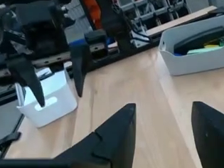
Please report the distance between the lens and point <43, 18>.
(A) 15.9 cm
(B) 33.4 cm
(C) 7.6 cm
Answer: (B) 33.4 cm
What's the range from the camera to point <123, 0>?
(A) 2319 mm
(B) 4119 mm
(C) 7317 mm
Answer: (A) 2319 mm
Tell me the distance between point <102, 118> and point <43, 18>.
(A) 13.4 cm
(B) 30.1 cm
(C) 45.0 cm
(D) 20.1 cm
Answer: (B) 30.1 cm
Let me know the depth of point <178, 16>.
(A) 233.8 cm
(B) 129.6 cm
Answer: (A) 233.8 cm
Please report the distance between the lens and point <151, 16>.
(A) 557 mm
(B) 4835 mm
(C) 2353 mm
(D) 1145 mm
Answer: (C) 2353 mm
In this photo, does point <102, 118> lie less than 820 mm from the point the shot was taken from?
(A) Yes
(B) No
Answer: (A) Yes
